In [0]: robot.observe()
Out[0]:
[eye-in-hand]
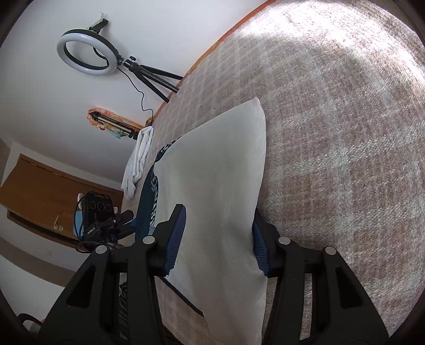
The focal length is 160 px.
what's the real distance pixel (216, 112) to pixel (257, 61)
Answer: about 89 mm
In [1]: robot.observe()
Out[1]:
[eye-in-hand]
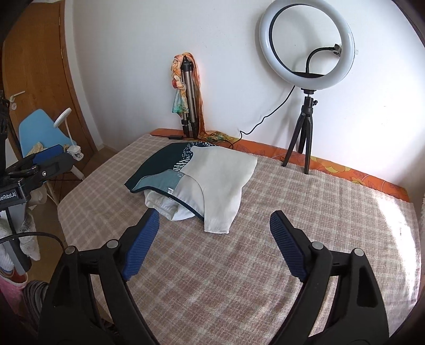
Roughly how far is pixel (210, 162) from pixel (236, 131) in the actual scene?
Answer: about 217 mm
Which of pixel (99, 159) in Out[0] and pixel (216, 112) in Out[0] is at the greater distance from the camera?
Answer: pixel (99, 159) in Out[0]
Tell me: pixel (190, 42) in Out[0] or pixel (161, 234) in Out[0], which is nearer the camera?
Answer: pixel (161, 234) in Out[0]
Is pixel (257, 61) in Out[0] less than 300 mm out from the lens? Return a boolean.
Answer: true
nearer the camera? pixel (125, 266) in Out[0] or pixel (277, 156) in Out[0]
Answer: pixel (125, 266) in Out[0]
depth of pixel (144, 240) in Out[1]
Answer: about 83 mm
